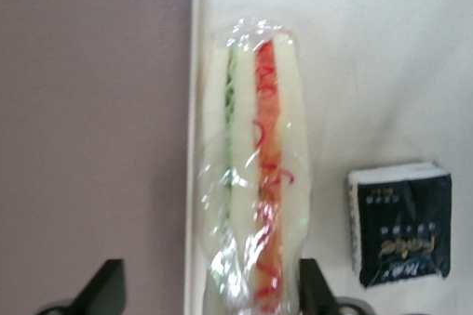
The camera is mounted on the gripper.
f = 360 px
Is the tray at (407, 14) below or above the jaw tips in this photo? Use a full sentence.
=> The tray at (407, 14) appears above the jaw tips in the photo.
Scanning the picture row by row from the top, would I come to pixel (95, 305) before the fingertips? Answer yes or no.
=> No.
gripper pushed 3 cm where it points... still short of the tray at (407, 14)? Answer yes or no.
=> Yes
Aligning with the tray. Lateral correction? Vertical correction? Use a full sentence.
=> To point right at the tray, I need to shift 10.3 cm right and 11.9 cm up.
